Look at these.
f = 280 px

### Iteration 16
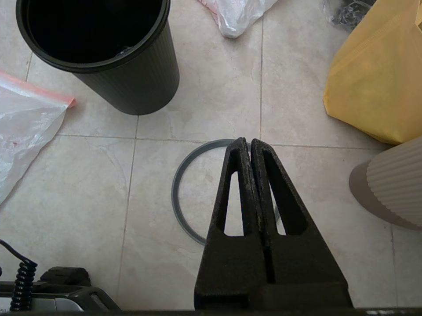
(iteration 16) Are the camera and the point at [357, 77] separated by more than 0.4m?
yes
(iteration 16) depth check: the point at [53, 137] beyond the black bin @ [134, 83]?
yes

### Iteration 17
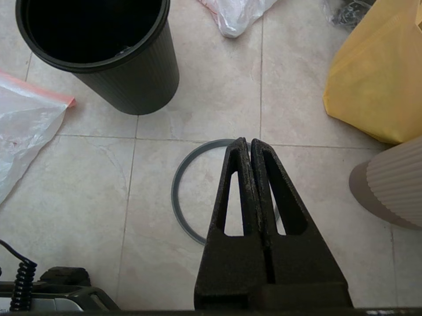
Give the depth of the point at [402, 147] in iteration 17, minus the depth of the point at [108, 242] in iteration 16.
-0.176m
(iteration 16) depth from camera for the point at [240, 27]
about 0.684m
